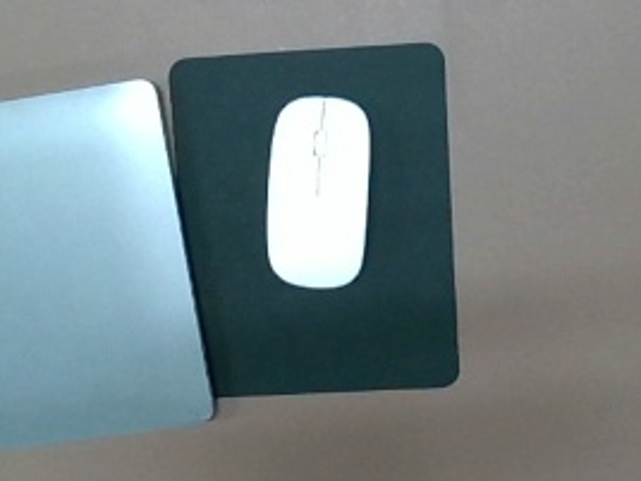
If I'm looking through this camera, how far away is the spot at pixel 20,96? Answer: 56.1 cm
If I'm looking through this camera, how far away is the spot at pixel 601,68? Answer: 53.3 cm
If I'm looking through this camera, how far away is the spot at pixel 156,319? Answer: 56.1 cm
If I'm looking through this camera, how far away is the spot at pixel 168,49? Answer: 55.0 cm
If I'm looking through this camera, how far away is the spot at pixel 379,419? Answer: 57.3 cm
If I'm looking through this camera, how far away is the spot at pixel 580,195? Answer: 54.5 cm
